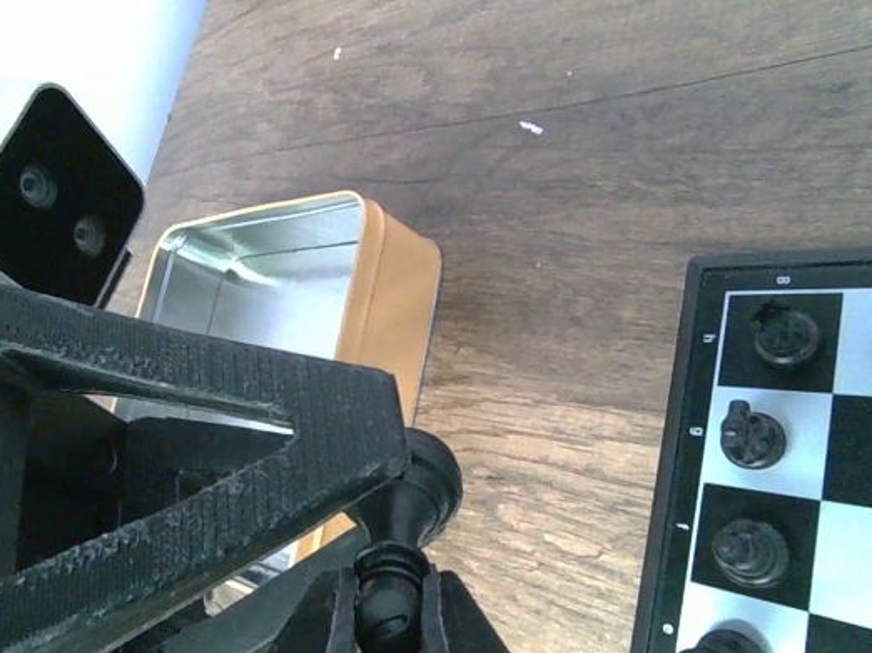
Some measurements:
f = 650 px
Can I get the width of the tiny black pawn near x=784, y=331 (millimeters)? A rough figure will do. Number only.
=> 21
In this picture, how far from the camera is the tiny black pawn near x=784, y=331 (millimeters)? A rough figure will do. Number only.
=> 197
